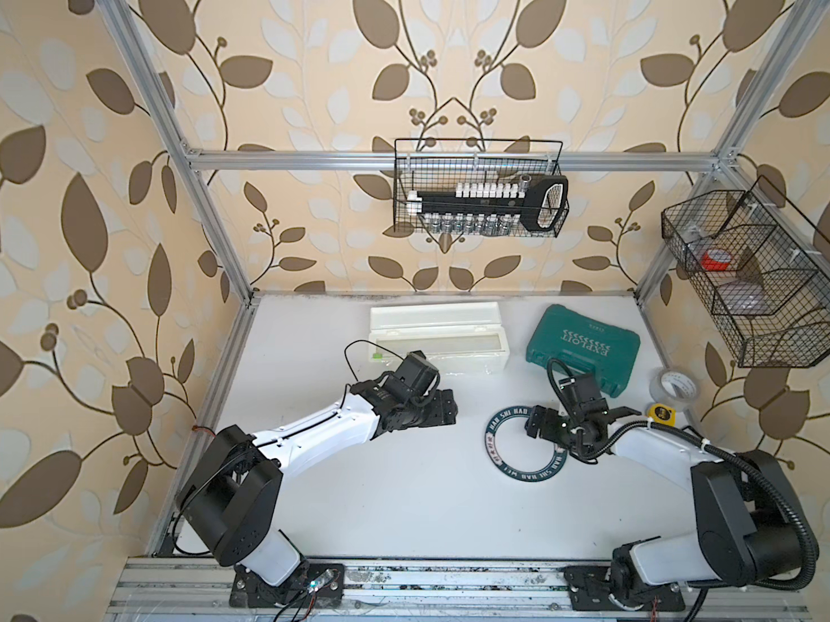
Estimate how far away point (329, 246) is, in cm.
113.8
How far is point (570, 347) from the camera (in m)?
1.042
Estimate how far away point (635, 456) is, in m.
0.603
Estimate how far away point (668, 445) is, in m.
0.548
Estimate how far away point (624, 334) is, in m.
1.077
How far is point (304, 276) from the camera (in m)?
1.213
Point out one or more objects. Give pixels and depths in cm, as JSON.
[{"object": "clear tape roll", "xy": [669, 388], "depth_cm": 103.0}]
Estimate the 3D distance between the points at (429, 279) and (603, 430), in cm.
70.7
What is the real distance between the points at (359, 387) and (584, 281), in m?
0.877
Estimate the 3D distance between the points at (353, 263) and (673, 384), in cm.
89.1
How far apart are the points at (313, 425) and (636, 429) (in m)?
0.458
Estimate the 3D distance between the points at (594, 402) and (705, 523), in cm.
28.4
